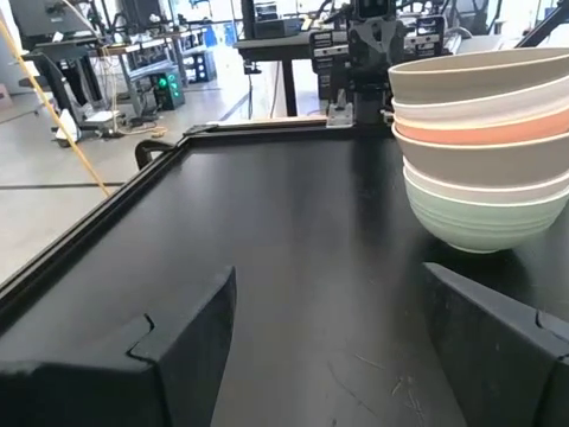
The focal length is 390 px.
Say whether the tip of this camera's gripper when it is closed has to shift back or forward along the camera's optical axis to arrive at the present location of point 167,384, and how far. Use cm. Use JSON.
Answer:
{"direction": "back", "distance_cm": 4.7}

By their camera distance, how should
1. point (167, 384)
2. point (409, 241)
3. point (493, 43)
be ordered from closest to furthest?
point (167, 384)
point (409, 241)
point (493, 43)

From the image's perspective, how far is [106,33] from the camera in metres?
3.912

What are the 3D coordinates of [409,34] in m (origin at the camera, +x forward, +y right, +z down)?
(0.528, 0.174, -0.248)

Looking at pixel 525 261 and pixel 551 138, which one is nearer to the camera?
pixel 551 138

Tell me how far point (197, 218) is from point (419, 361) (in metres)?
0.333

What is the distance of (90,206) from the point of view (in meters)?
2.534

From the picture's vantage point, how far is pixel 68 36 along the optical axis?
12.182 ft

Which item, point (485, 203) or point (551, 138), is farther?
point (485, 203)

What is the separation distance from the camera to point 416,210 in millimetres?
359

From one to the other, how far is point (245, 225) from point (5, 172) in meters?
3.707

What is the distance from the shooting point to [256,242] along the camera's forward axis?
441 millimetres

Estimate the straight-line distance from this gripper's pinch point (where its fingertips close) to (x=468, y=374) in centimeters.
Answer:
4.1

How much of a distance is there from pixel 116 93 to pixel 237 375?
15.648 ft

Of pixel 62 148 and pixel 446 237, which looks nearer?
pixel 446 237

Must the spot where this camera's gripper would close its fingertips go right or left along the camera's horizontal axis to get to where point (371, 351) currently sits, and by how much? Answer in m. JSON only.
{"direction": "right", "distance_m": 0.054}

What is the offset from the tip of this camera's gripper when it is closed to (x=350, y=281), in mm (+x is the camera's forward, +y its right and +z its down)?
(254, 50, 45)

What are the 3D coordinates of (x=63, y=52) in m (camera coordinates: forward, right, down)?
(3.668, -2.087, -1.517)

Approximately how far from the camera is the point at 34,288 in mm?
407

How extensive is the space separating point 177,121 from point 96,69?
3.542 ft

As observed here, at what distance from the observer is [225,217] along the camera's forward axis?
1.646 feet

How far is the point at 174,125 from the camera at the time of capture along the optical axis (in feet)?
12.861

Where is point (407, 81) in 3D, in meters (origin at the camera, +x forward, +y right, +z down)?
(0.302, 0.098, -0.105)

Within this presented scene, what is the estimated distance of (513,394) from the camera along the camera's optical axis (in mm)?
67

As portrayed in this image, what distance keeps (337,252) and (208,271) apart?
0.452 ft

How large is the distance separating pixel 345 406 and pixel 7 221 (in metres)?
2.885

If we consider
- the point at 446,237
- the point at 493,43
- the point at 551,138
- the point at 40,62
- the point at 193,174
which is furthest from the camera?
the point at 40,62
